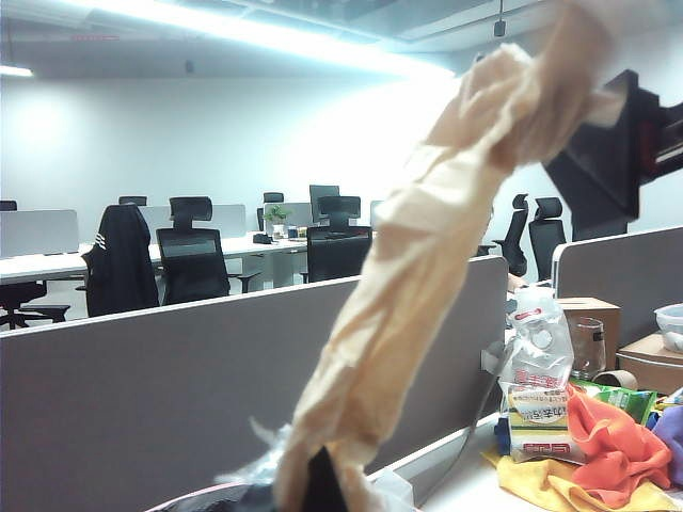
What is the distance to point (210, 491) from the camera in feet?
1.128

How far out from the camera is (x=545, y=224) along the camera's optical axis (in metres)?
3.505

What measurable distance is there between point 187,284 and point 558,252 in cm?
254.6

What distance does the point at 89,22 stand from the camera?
4.449 m

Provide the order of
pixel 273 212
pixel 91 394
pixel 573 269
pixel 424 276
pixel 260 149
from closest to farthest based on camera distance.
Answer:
pixel 424 276
pixel 91 394
pixel 573 269
pixel 273 212
pixel 260 149

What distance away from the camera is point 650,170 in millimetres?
190

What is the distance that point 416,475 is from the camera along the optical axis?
823 mm

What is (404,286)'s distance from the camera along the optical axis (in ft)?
0.369

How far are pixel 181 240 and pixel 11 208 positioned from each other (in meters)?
1.463

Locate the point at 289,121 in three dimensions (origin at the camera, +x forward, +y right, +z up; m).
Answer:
(5.135, -0.646, 1.444)

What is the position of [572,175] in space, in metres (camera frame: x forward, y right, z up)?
(0.180, 0.082, 0.030)

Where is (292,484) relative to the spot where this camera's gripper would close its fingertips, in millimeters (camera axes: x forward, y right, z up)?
(-7, -1, -3)

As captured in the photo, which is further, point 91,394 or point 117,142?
point 117,142

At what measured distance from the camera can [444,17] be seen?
15.934 ft

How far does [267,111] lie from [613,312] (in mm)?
4596

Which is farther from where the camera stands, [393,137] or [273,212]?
[393,137]

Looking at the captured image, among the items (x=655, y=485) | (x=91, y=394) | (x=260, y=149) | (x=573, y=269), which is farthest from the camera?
(x=260, y=149)

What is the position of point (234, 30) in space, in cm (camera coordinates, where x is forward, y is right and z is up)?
(464.8, -111.1, 216.7)

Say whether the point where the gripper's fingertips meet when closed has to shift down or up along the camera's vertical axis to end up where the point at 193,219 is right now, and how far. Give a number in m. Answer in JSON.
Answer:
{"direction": "up", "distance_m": 0.294}

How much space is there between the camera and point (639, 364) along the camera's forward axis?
1100 mm

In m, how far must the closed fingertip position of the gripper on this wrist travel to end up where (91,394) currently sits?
0.486

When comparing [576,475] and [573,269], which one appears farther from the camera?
[573,269]

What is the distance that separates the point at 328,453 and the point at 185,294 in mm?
3213

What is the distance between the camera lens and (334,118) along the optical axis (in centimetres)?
526.4

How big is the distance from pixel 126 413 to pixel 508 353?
0.670 m

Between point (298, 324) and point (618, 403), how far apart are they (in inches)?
23.62

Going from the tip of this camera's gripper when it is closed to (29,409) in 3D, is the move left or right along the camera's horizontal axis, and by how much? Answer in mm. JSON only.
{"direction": "left", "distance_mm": 296}
